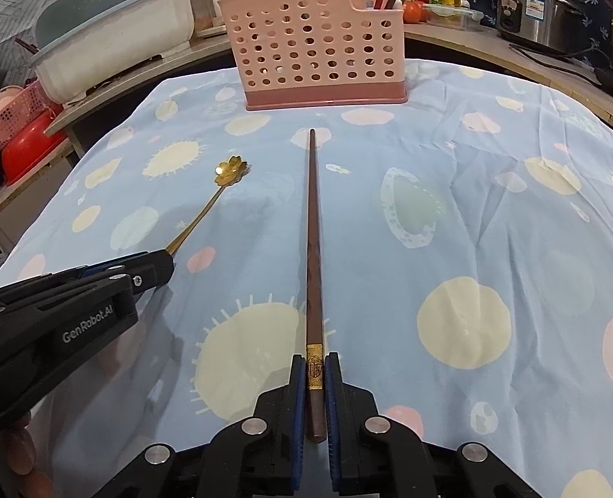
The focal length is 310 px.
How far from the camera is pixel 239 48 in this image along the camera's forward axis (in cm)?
29.1

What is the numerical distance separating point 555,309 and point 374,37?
0.280 meters

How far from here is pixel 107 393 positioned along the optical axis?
0.123 m

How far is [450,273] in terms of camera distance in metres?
0.145

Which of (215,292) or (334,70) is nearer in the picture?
(215,292)

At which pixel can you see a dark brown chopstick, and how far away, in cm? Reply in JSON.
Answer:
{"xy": [313, 232], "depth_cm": 17.4}

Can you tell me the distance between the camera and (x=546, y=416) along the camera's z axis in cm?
8.6

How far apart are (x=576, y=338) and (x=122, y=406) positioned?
22.3 centimetres

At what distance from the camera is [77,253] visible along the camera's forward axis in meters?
0.212

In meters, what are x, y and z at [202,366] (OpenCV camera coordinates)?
(-0.048, 0.052, 0.130)

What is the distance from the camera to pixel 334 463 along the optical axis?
62 millimetres

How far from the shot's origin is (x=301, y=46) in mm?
274

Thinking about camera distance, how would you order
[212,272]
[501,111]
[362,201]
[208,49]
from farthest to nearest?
1. [208,49]
2. [501,111]
3. [362,201]
4. [212,272]

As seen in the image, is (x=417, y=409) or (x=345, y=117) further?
(x=345, y=117)

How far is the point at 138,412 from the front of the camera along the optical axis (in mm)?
115

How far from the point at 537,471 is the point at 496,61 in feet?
1.961

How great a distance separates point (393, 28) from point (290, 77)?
12.1 cm

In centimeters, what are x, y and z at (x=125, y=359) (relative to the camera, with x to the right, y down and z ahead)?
(-9.6, 5.4, 13.7)
